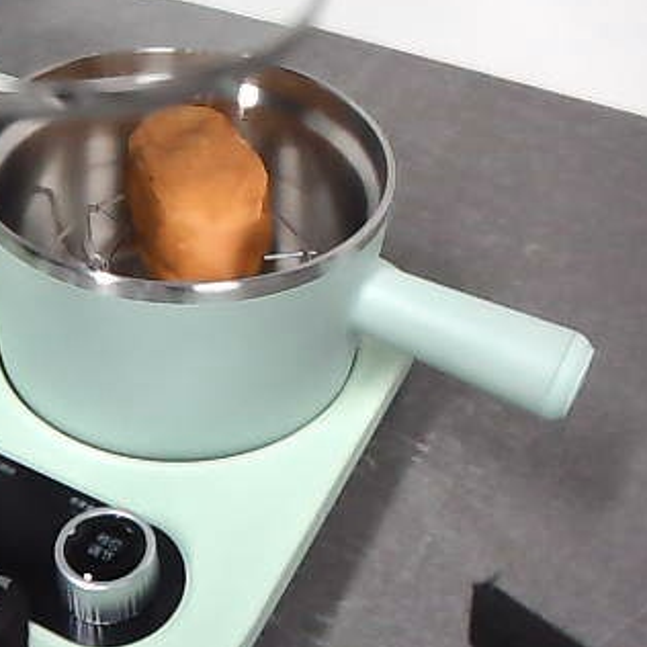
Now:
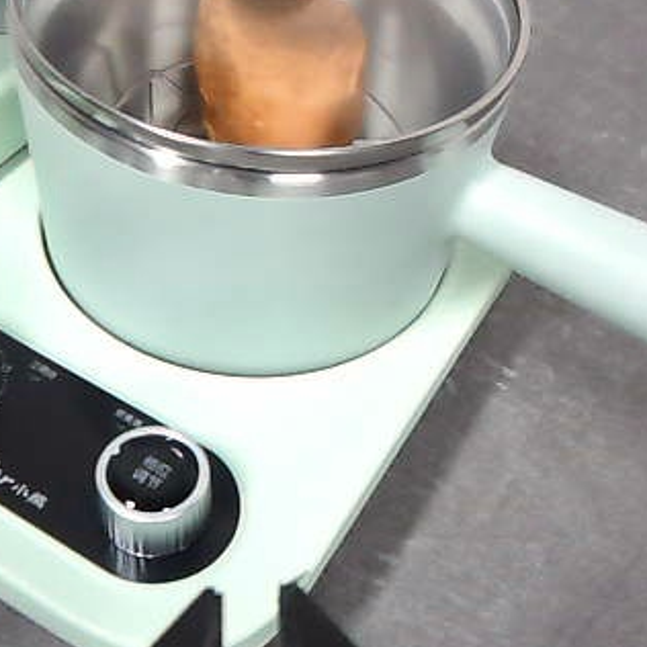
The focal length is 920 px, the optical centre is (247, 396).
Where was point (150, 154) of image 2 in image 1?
[91, 274]
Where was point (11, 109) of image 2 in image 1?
out of view
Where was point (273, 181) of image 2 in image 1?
[197, 290]
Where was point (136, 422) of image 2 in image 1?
[88, 506]
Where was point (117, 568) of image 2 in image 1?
[77, 636]
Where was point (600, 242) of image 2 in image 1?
[473, 326]
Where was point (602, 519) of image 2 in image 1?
[513, 570]
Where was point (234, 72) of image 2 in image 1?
[159, 205]
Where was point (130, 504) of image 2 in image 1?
[87, 577]
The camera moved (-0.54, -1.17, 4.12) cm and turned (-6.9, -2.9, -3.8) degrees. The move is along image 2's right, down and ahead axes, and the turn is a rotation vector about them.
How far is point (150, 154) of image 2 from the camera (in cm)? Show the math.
Match in image 1: (91, 274)
Lens distortion: small
Without the rotation = (91, 274) rotated by (6.9, 2.9, 3.8) degrees = (148, 151)
Parallax in y = 151 - 154 = -3 px, too small to triangulate
Depth ≈ 24.3 cm
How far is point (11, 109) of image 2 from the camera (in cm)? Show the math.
Match in image 1: out of view, so can't triangulate
Depth ≈ 34.8 cm
